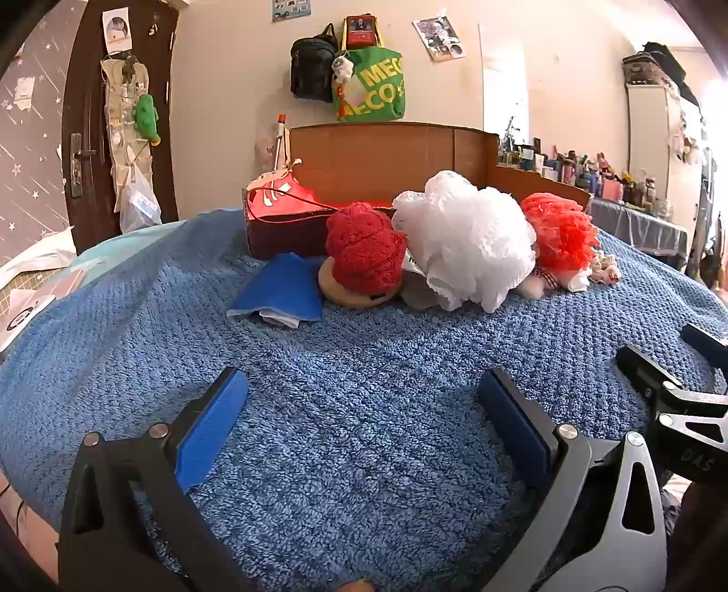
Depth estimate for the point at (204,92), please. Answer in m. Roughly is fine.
1.06
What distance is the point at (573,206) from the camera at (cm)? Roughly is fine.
16
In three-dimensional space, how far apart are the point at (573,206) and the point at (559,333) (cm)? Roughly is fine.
11
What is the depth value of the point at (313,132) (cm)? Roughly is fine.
40
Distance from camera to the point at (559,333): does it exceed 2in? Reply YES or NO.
YES
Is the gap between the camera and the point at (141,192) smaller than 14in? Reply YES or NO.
NO
